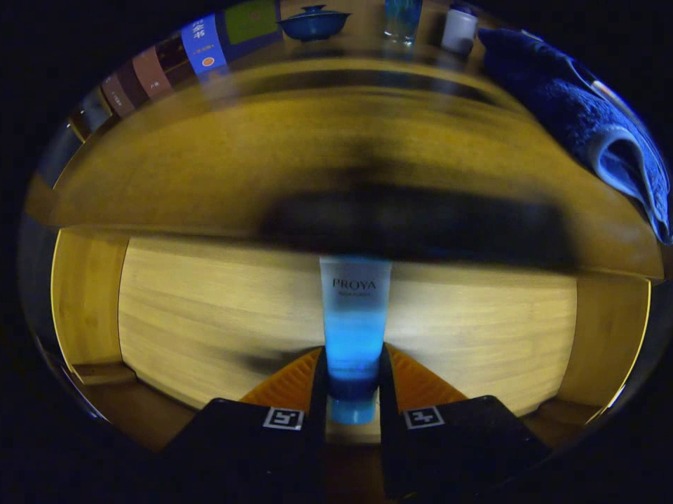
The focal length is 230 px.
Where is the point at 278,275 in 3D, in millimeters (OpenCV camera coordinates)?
(-39, 18, 150)

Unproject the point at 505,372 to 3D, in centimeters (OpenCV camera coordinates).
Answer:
(13.0, 10.7, 11.7)

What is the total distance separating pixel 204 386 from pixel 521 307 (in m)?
0.271

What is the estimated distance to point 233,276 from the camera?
0.154 m

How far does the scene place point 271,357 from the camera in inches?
5.56

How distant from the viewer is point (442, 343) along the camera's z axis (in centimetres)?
13.2

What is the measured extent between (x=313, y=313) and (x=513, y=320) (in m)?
0.148

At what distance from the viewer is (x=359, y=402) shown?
114mm

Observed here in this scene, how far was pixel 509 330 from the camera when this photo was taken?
0.125 m

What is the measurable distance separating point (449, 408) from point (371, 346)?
0.059 metres

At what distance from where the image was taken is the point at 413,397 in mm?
76

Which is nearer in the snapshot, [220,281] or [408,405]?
[408,405]

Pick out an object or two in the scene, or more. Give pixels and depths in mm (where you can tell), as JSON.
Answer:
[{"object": "open wooden drawer", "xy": [216, 315], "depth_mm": 152}, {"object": "blue towel", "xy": [585, 118]}, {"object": "blue lidded bowl", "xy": [314, 23]}, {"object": "white cup", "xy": [459, 31]}, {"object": "blue glass", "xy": [403, 17]}]

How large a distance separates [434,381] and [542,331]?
12.6cm

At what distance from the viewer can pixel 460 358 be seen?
5.02 inches

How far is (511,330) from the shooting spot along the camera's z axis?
4.92 inches

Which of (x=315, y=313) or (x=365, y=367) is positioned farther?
(x=315, y=313)

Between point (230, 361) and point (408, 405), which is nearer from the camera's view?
point (408, 405)
